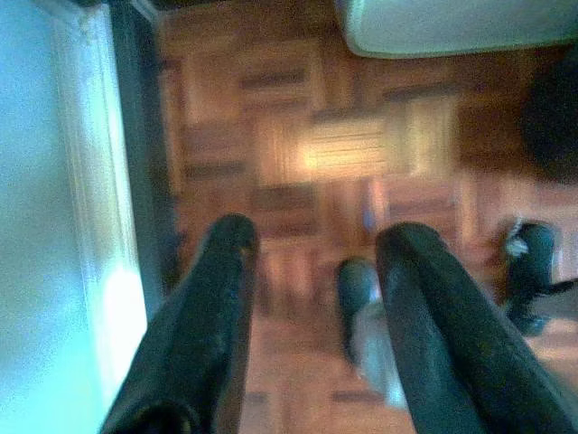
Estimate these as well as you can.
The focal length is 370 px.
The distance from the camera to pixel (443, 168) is 63.5 cm.
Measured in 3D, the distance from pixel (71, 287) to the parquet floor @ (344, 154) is 49.8 cm.
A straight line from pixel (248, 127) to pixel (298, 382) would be 48.4 cm long.
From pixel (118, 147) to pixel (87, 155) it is 4.9 cm.
